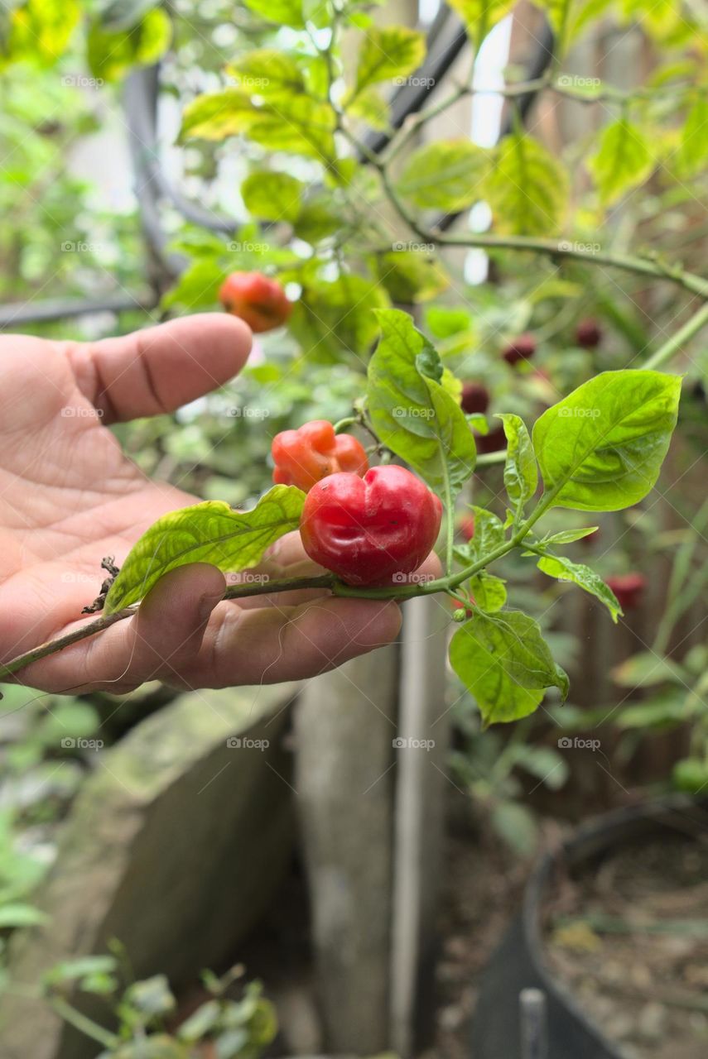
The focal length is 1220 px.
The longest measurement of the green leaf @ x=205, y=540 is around 6 centimetres.
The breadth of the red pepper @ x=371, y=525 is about 4 centimetres.
